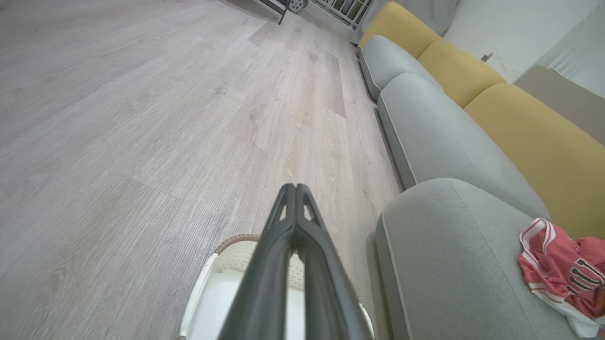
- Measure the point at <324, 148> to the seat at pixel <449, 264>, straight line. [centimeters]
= 65.9
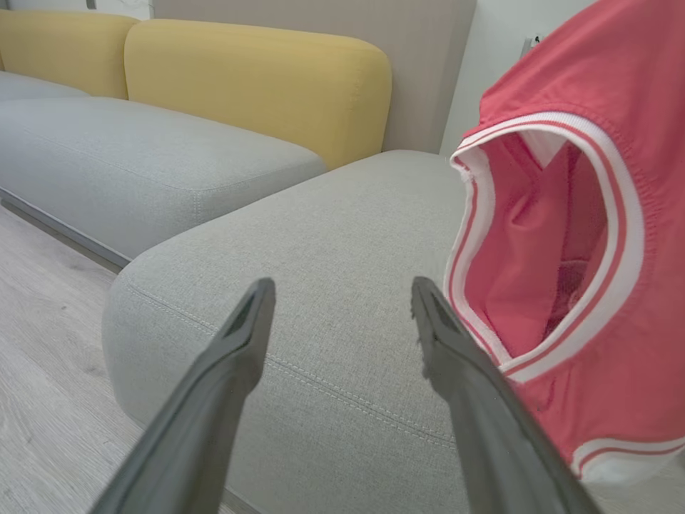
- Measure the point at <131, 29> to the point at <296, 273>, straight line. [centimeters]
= 164.7
